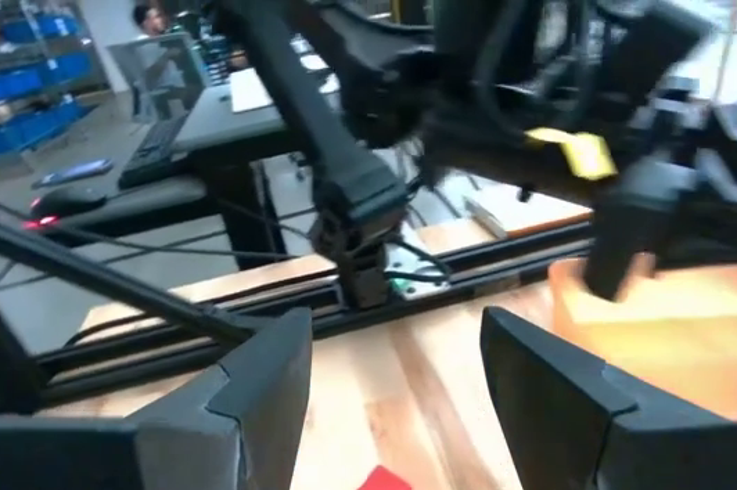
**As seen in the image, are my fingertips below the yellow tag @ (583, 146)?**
yes

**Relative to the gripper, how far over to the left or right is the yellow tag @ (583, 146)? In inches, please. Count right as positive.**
+4

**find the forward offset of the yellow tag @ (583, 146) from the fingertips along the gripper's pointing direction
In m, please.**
0.15

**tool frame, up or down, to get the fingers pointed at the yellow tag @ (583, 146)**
up

